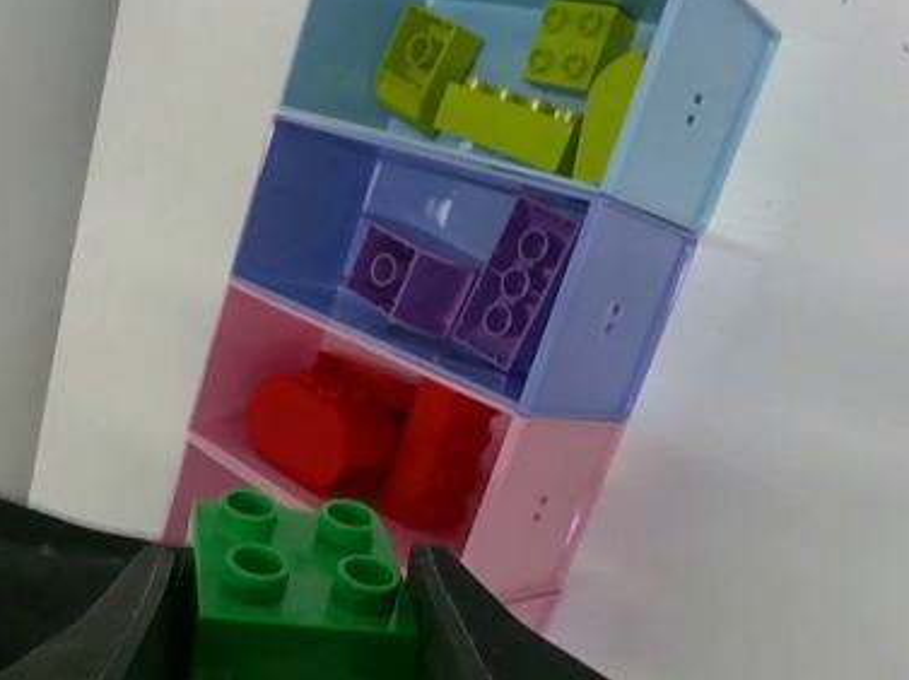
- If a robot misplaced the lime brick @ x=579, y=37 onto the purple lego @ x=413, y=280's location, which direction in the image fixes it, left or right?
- Right.
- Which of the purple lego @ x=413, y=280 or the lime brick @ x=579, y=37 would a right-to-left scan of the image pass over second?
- The purple lego.
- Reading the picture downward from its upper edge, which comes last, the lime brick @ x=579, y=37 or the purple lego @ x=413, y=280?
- The purple lego.
